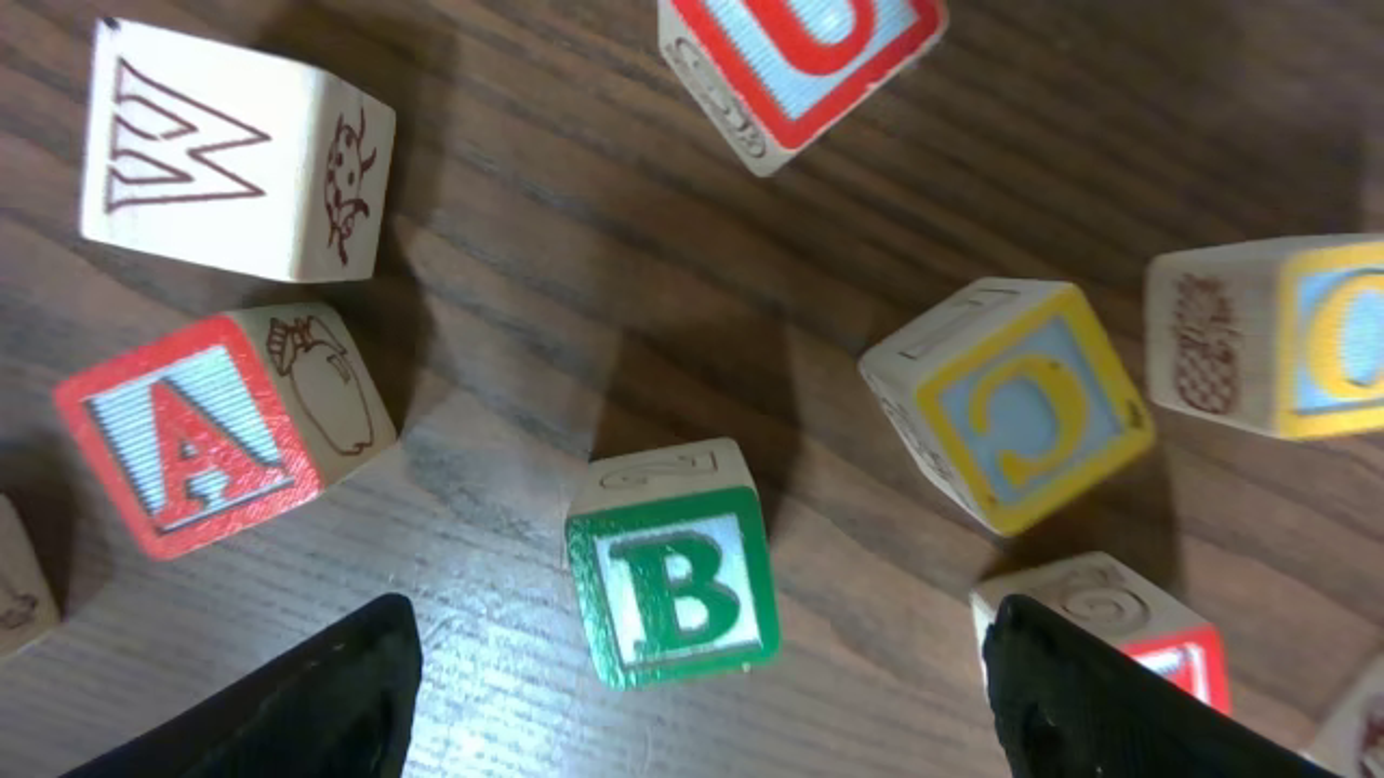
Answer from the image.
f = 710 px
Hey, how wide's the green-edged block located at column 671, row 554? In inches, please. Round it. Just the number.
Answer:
1
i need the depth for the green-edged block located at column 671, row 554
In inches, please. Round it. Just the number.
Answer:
4
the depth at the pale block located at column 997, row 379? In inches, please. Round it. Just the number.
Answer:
4
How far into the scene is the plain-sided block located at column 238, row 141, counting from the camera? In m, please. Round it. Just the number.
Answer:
0.09
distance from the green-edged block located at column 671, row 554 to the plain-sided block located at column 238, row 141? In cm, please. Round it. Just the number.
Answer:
8
